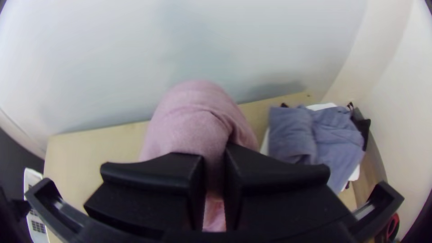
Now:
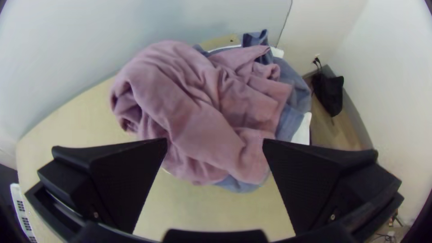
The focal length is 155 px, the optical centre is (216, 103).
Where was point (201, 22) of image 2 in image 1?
[286, 75]
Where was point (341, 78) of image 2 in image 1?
[369, 120]
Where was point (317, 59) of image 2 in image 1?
[351, 103]
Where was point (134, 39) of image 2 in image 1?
[236, 80]
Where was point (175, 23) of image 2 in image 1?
[270, 73]
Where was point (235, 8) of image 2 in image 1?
[310, 67]
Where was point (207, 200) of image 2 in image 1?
hidden
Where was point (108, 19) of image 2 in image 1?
[223, 59]
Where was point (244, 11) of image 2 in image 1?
[315, 69]
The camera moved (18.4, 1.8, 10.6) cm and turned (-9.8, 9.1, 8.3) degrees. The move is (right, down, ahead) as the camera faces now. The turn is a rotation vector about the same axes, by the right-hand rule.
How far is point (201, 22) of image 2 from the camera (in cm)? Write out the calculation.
Same point in image 1: (286, 75)
Lens distortion: too large to triangulate
Depth ≈ 39.2 cm
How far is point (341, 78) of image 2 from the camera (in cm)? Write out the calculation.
Same point in image 1: (369, 120)
Lens distortion: too large to triangulate
Depth ≈ 110.3 cm
